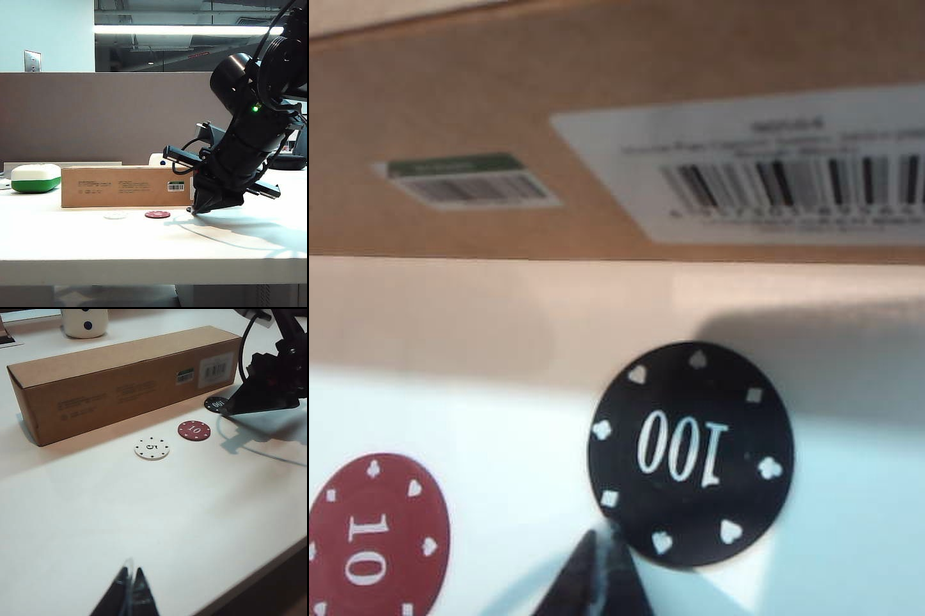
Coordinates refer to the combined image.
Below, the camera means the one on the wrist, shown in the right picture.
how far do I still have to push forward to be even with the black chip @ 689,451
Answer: about 1.6 cm
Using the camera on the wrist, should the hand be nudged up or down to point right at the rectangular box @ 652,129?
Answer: up
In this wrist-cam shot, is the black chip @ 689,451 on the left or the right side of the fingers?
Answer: right
